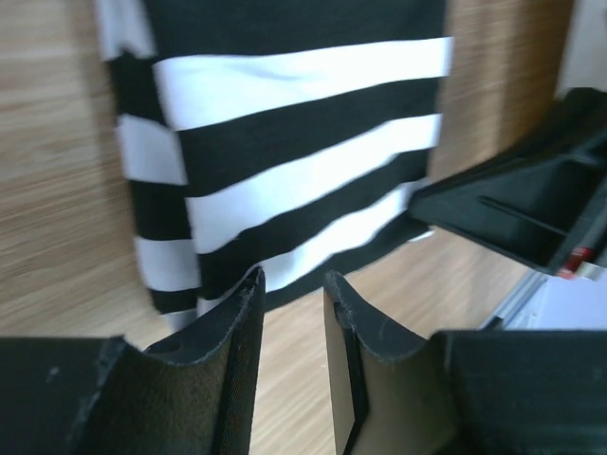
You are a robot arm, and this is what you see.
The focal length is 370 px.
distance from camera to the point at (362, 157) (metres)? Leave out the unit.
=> 0.177
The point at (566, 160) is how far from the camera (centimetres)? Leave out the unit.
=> 18.9
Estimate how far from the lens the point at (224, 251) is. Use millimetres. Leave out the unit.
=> 137
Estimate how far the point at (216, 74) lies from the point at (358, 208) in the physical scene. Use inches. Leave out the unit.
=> 3.8
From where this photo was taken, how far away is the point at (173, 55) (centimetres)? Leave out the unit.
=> 10.4
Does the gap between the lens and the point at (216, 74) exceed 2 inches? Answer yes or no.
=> yes
